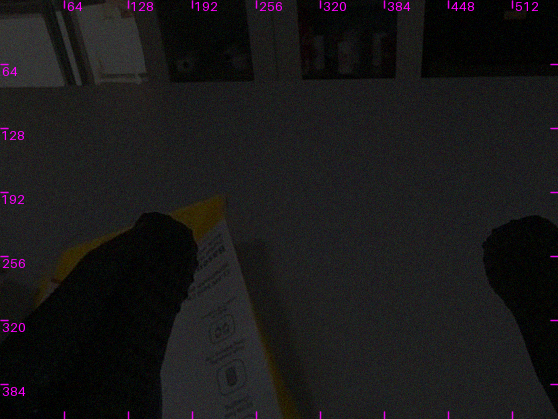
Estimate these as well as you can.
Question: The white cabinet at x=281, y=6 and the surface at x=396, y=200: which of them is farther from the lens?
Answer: the white cabinet at x=281, y=6

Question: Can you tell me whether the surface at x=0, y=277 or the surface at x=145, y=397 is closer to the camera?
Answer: the surface at x=145, y=397

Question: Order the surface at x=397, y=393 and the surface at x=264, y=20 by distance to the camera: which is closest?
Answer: the surface at x=397, y=393

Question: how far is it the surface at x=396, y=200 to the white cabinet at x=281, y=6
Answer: about 821 mm

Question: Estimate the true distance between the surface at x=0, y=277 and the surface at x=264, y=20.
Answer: about 934 mm

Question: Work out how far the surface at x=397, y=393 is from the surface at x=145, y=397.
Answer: about 149 mm

